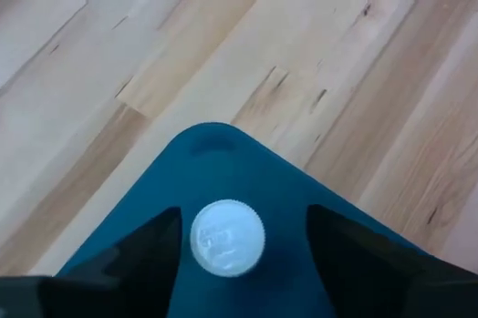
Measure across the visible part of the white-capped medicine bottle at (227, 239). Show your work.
Real size ≈ 2.6 cm
Endpoints: (227, 199), (227, 277)
Apparent size = 277 − 199 = 78 px
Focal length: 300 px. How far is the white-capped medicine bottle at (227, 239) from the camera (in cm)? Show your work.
Depth = focal length × real size / apparent size = 300 × 2.6 / 78 = 10.0 cm
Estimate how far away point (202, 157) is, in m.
0.118
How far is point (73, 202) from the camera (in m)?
0.187
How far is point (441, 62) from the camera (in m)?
0.181
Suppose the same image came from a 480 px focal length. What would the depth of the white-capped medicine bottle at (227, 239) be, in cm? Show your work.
Depth = focal length × real size / apparent size = 480 × 2.6 / 78 = 16.0 cm
